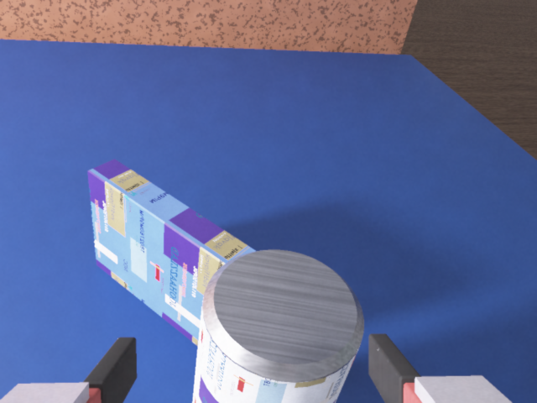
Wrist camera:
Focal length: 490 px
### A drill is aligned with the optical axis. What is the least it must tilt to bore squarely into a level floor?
52 deg

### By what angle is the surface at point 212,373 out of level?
90 deg

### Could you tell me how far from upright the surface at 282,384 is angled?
2 deg

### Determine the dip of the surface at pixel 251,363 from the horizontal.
45 deg

